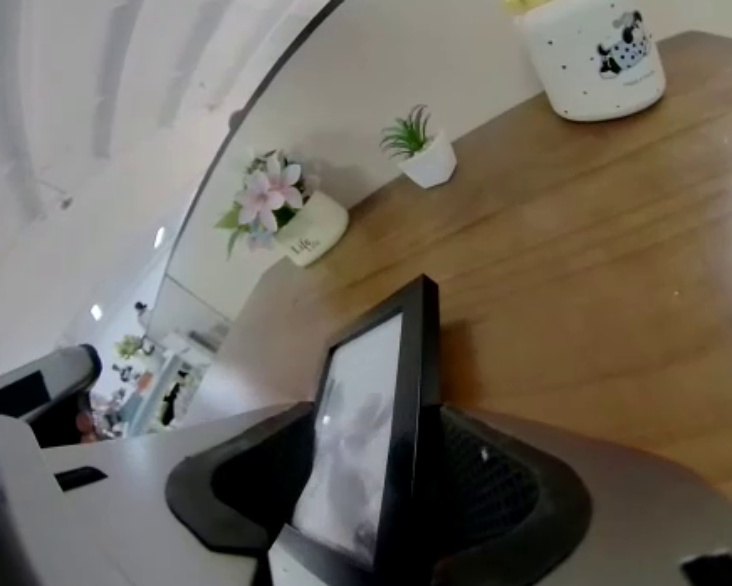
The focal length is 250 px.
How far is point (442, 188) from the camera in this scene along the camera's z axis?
262 mm

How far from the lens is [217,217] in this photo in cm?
55.9

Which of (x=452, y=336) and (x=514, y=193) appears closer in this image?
(x=452, y=336)

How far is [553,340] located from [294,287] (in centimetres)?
36.7

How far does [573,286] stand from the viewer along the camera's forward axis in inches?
4.18

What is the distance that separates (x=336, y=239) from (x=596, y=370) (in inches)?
14.10

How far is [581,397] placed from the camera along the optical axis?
3.10 inches

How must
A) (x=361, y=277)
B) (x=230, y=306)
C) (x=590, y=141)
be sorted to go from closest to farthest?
(x=590, y=141), (x=361, y=277), (x=230, y=306)

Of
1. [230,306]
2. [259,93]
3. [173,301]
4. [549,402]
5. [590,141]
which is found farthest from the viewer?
[173,301]

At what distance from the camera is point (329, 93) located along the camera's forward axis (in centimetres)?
31.0

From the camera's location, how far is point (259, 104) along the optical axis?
0.338 m

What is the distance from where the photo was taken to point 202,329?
4.062ft

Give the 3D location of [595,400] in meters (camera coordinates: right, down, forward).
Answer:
(0.089, 0.043, 0.074)

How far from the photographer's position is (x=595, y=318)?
0.297ft

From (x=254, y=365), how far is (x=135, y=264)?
5.370 meters

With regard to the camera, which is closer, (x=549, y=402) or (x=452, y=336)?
(x=549, y=402)

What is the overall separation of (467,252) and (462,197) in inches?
3.15

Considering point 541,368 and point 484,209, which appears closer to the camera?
point 541,368

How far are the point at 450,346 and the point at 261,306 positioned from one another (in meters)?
0.425

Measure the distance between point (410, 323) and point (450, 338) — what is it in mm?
39

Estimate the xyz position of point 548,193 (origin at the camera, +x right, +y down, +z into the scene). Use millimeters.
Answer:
(130, -70, 149)

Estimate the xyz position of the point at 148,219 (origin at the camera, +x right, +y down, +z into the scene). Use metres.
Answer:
(-3.913, -1.286, 3.623)

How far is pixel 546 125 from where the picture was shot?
0.193 metres
